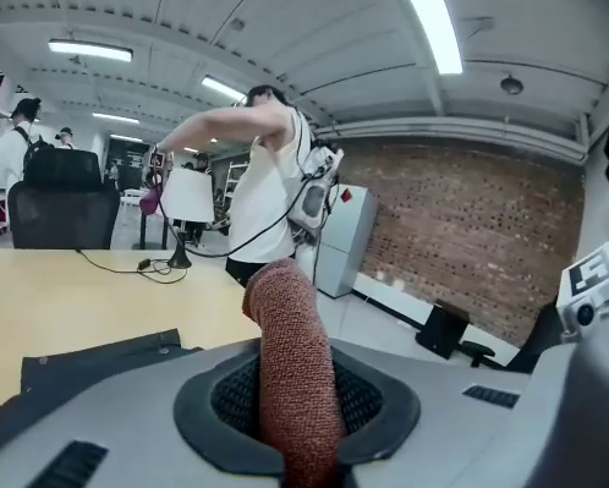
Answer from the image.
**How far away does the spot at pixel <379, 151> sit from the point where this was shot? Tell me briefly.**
Depth: 2.68 m.

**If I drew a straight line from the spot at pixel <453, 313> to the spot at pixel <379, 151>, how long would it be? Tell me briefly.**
2.47 m or so.

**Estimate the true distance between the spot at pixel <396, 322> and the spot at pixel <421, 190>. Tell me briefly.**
Around 1.82 m.

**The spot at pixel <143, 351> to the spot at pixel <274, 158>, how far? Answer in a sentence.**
I'd say 0.72 m.

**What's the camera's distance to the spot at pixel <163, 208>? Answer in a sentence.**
The depth is 0.53 m.

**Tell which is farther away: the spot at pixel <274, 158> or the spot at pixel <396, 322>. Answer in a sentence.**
The more distant is the spot at pixel <396, 322>.

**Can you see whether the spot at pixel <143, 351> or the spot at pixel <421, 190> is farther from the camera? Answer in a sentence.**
That would be the spot at pixel <421, 190>.

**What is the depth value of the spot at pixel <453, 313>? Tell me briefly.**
Looks like 1.64 m.

